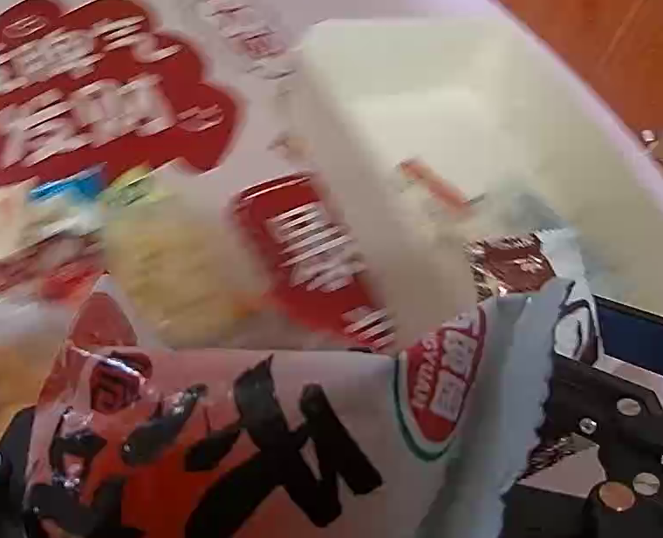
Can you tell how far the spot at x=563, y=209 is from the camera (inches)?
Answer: 18.7 in
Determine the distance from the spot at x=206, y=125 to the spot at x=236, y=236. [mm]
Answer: 113 mm
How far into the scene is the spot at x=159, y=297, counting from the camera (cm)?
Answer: 28.3 cm
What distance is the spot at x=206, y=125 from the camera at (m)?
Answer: 0.424 m
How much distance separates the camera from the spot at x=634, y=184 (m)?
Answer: 0.399 m
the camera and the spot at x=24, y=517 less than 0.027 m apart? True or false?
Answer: false
